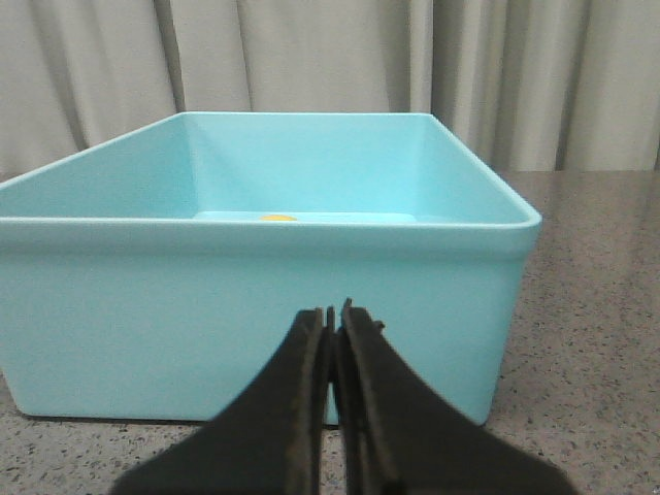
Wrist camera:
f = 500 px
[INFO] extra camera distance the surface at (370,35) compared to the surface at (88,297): 42.3 cm
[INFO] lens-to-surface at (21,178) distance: 25.2 cm
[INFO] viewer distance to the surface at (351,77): 64.8 cm
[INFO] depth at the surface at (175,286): 20.1 cm
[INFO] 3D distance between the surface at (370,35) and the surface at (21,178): 47.6 cm
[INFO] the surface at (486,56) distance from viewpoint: 65.7 cm
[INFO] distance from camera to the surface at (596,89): 66.9 cm
